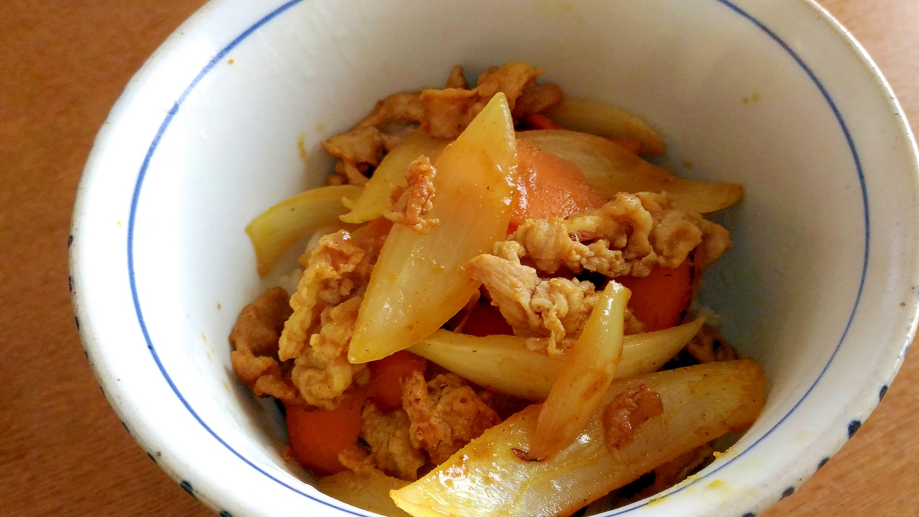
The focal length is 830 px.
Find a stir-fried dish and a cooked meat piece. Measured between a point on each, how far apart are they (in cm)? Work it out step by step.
Stir-fried dish: at (494, 309), depth ≈ 16.0 cm
Cooked meat piece: at (622, 236), depth ≈ 15.7 cm
Gap across the image ≈ 2.8 cm
Depth gap = 16.0 - 15.7 = 0.3 cm
Straight-line distance = sqrt(gap across the image^2 + depth gap^2) = sqrt(2.8^2 + 0.3^2) = 2.8 cm
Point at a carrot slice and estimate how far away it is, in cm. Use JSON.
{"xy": [549, 187], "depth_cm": 16.6}
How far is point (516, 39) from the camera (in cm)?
18.2
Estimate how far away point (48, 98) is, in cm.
21.3
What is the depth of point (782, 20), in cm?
15.2
